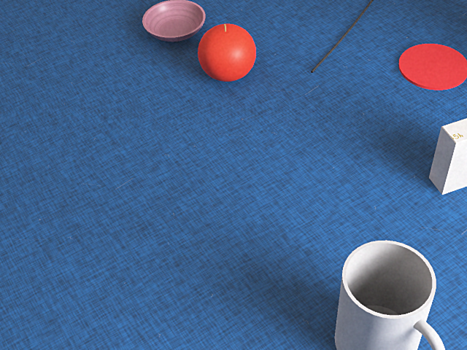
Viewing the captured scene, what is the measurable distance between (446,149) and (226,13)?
0.43m

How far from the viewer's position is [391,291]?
67.1cm

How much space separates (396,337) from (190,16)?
0.60 m

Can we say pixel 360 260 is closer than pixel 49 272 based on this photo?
Yes

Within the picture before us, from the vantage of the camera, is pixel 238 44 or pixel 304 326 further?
pixel 238 44

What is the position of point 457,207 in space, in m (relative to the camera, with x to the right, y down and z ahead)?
(0.251, 0.036, 0.778)

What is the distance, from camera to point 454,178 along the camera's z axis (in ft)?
2.54

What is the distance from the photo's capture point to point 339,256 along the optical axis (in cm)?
74.3

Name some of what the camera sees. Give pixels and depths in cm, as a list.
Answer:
- bowl [174, 20]: 102.9 cm

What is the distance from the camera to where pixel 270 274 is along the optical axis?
73.2 cm

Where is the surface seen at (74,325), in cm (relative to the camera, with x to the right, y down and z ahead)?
(-16.0, 15.2, 70.3)

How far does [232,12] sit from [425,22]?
0.28 metres

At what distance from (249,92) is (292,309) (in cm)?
33.0

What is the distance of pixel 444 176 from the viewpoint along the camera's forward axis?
0.77 metres

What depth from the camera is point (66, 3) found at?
107.8cm

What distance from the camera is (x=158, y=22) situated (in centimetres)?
102.3

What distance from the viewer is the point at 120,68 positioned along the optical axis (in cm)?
96.7

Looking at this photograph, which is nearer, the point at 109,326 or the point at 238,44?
the point at 109,326
